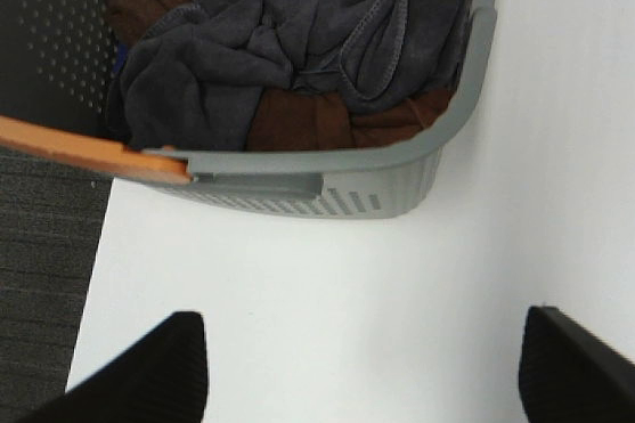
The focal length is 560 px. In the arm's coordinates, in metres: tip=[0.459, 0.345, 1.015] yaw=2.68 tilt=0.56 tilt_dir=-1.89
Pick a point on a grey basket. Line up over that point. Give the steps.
Grey basket: at (376, 186)
Going straight down, the gripper lands at: (388, 321)
Gap right in the picture ≈ -0.003 m
Gap up in the picture ≈ 0.070 m
Picture right, in the arm's axes = (cos(yaw), sin(yaw)) = (cos(2.68), sin(2.68)) = (-0.895, 0.445)
Picture up, in the arm's axes = (-sin(yaw), cos(yaw)) = (-0.445, -0.895)
Move = gap right × picture right + gap up × picture up = -0.003 × (-0.895, 0.445) + 0.070 × (-0.445, -0.895) = (-0.028, -0.064) m
Target = tip + move = (0.459, 0.345) + (-0.028, -0.064) = (0.431, 0.281) m
Length of the move = √((-0.028)² + (-0.064)²) = 0.070 m
Already lined up (within 0.02 m)? 0.070 ≥ 0.02, so no
